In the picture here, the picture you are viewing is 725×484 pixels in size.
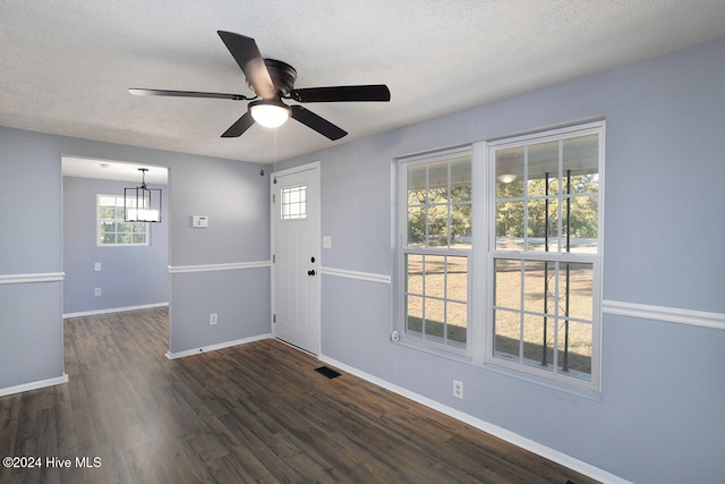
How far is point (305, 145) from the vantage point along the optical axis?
12.3 ft

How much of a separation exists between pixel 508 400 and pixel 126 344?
4.46 meters

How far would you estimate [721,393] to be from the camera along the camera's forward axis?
5.57ft

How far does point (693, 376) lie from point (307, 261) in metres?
3.36

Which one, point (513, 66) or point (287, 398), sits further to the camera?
point (287, 398)

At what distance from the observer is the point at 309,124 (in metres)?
2.11

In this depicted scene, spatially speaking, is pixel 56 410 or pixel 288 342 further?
pixel 288 342

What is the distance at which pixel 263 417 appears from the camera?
108 inches

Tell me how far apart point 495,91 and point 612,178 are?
2.87ft

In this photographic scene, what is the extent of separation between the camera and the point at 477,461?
2.21 metres

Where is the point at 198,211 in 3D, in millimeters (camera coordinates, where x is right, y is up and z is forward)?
(-1935, 362, 4207)

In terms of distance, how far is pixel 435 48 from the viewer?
5.85ft

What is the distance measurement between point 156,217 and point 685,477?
6672 mm

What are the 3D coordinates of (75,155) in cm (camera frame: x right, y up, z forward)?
(-278, 83, 344)

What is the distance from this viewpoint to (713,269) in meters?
1.71

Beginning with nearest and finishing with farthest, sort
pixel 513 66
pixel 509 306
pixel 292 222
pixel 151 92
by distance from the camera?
pixel 151 92
pixel 513 66
pixel 509 306
pixel 292 222

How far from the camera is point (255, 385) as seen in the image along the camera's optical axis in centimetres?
330

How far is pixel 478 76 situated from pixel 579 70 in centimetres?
55

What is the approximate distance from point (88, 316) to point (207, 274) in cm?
315

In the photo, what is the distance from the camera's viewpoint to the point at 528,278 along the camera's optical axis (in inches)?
96.3

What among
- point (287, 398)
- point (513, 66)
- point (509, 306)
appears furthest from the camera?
point (287, 398)

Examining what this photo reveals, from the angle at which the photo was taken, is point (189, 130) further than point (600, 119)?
Yes

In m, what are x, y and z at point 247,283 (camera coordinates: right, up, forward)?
(-1.49, -0.54, 4.62)
